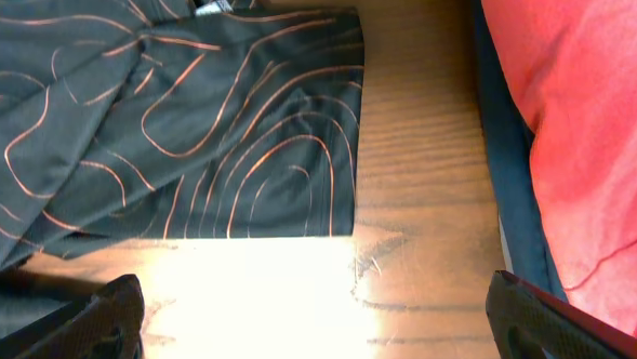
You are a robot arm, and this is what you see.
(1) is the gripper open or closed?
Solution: open
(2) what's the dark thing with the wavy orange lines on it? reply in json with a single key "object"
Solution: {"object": "cloth"}
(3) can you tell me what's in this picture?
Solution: a dark cloth with wavy orange and grey lines lies on a wooden surface, with a coral red fabric item with dark edging on the right and black gripper tips at the bottom corners.
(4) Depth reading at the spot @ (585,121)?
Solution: 0.170 m.
